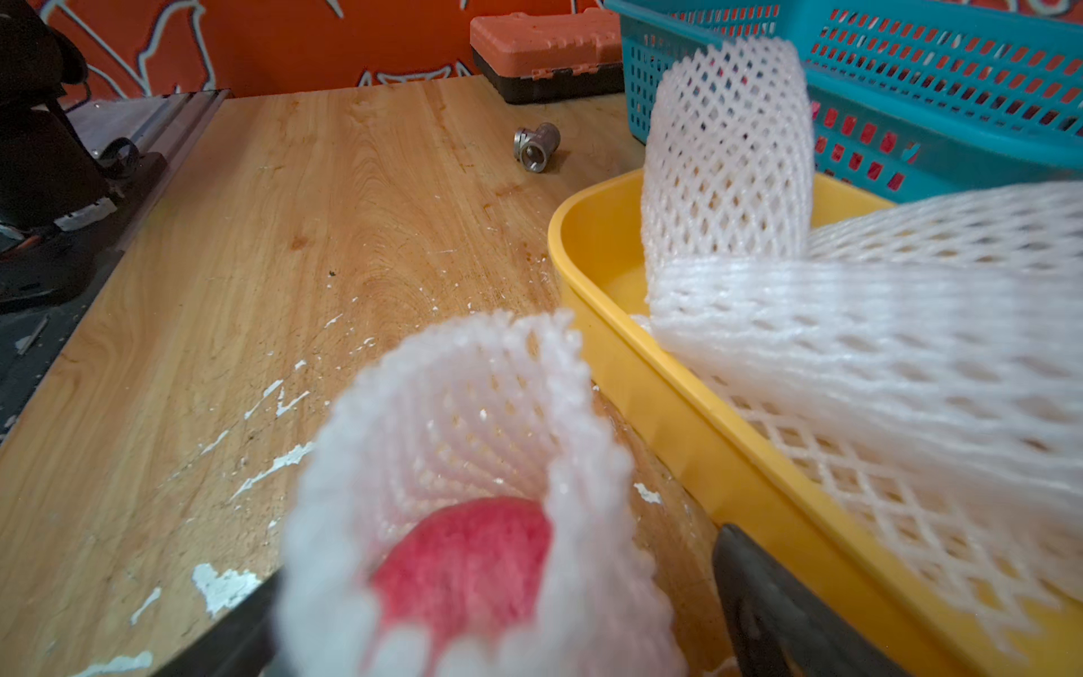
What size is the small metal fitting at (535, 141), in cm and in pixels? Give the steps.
Physical span ≈ 4.5 cm
Edges: (521, 164), (547, 122)
Span in pixels = √((547 - 521)² + (164 - 122)²) = 49 px
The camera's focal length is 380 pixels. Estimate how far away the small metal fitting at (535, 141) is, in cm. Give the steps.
Distance = focal length × physical span / span in pixels = 380 × 4.5 / 49 = 34.9 cm
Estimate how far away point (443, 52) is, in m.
0.549
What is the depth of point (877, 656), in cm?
6.0
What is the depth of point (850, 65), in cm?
38.8
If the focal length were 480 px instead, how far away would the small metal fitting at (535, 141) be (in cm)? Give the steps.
Distance = focal length × physical span / span in pixels = 480 × 4.5 / 49 = 44.1 cm
